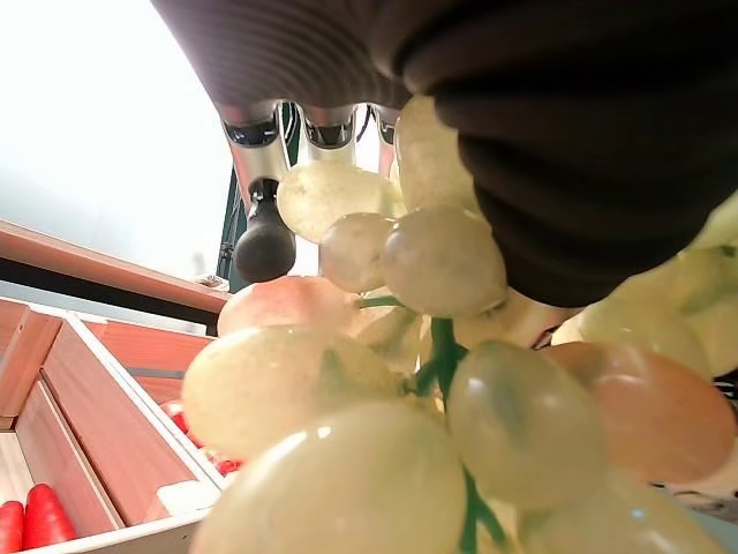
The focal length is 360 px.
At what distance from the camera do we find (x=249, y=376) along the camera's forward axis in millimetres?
79

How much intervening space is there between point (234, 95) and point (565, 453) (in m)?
0.103

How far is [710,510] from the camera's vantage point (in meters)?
0.129

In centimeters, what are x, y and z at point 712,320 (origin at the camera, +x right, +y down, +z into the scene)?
(9.0, 0.6, 9.6)

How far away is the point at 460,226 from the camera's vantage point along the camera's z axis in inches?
2.79

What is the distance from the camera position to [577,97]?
0.047 metres

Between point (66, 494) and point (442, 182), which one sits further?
point (66, 494)

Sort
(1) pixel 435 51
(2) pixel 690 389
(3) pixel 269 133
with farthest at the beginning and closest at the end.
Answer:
1. (3) pixel 269 133
2. (2) pixel 690 389
3. (1) pixel 435 51

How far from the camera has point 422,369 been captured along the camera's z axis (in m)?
0.083

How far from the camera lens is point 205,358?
0.086 m

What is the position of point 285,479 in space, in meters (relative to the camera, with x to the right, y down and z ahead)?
(-0.016, 0.031, 0.063)

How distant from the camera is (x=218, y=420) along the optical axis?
0.080 meters

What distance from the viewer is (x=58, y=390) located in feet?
1.366

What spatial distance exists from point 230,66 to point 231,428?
0.249 ft

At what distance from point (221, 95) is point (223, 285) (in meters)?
0.845

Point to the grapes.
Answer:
(438, 347)

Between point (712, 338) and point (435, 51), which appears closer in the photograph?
point (435, 51)

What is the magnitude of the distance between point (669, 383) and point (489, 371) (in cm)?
3.6
